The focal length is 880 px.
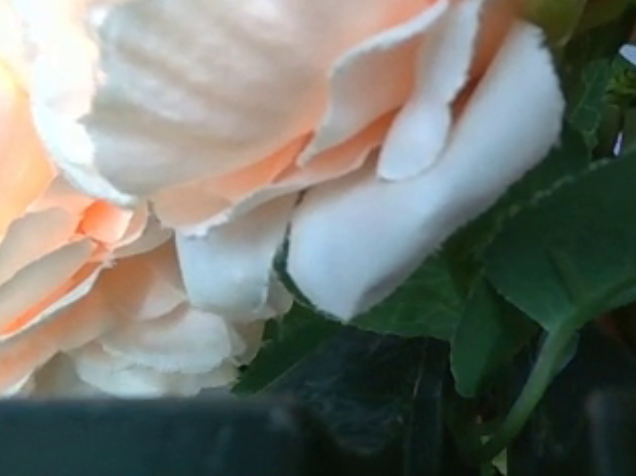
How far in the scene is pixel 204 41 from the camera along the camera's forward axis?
0.071 metres

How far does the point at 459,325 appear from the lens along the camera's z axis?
0.101 metres

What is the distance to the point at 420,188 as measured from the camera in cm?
7.4

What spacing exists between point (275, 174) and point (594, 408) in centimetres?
4.8

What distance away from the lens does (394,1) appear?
0.070 metres

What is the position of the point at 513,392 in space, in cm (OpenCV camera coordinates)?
(1.9, 1.5, 8.4)

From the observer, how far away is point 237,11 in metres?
0.070

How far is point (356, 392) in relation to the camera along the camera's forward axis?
83 millimetres

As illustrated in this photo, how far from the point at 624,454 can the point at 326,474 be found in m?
0.012

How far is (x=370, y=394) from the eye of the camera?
83 millimetres

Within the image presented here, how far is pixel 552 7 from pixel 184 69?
3.1 centimetres

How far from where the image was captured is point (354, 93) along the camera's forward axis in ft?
0.240

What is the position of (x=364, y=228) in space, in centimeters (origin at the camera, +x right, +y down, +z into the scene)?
(0.4, -0.1, 7.7)

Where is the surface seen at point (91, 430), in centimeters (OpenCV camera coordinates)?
(-0.8, 0.7, 3.7)

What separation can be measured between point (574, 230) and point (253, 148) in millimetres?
30

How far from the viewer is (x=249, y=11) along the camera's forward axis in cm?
7.0
